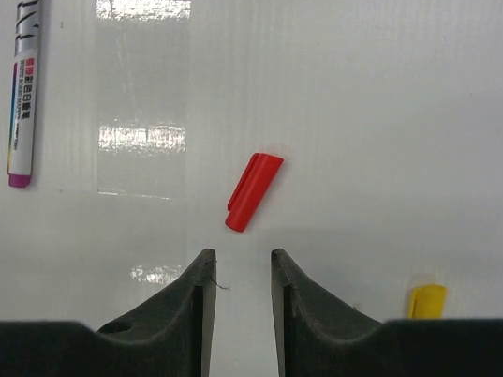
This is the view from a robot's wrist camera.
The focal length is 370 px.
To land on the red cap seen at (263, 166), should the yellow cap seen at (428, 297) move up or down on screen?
up
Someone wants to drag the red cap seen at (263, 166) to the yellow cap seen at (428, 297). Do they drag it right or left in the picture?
right
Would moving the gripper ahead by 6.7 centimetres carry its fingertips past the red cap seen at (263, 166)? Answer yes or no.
yes
